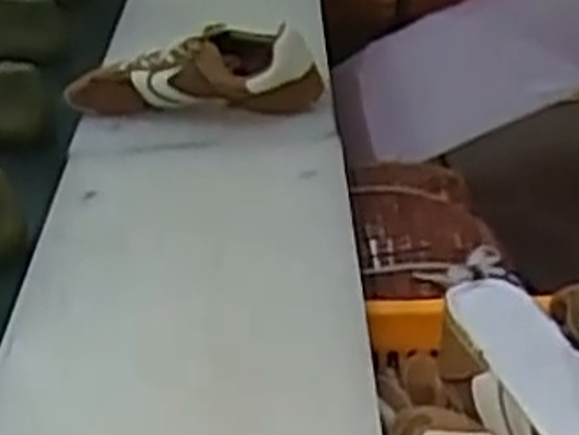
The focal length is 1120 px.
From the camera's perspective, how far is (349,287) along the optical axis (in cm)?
80.5

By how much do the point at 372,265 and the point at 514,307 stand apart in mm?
330

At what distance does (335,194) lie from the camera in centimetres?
92.2

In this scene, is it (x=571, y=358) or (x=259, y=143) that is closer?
(x=571, y=358)

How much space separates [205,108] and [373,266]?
0.728ft

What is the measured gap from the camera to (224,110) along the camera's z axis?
3.392ft

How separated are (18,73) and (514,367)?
1.984 feet

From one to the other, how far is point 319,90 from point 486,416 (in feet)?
1.398

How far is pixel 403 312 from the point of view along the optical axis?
93.8 cm

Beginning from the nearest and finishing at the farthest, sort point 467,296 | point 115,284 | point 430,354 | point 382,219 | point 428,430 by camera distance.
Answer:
point 428,430
point 467,296
point 115,284
point 430,354
point 382,219

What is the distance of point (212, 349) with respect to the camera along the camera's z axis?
77.8cm

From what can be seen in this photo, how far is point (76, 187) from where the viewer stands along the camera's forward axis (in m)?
0.952

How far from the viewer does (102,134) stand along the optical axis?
1044 mm

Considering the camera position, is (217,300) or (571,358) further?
(217,300)

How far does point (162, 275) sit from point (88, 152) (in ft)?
0.754

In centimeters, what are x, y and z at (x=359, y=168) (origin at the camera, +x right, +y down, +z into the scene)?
(7.9, -5.6, 131.2)

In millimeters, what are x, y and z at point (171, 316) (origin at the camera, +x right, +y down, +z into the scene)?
(-83, 70, 791)

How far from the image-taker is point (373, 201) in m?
1.239

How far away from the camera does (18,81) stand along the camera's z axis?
43.27 inches

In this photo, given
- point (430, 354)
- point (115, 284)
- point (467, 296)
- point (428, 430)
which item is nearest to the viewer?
point (428, 430)

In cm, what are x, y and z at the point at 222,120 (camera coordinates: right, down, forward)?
(-6.1, -8.9, 103.3)

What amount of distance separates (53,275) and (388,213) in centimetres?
46.5

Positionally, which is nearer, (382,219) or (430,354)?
(430,354)
